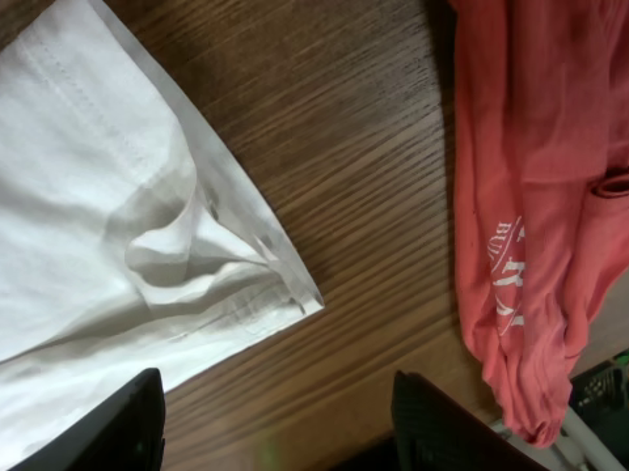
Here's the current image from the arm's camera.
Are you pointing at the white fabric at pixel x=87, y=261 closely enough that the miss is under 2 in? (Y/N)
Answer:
N.
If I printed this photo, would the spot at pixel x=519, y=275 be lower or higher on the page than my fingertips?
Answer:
Higher.
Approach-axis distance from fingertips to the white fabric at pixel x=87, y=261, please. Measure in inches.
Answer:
Around 3.4 in.
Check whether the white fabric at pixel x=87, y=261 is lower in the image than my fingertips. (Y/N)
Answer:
N.
